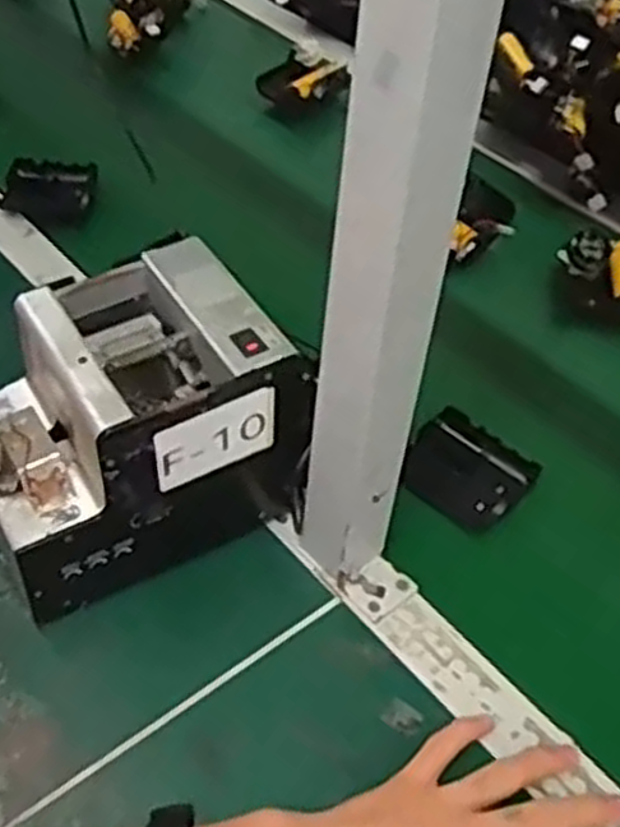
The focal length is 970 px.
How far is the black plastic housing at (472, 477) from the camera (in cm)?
66.1
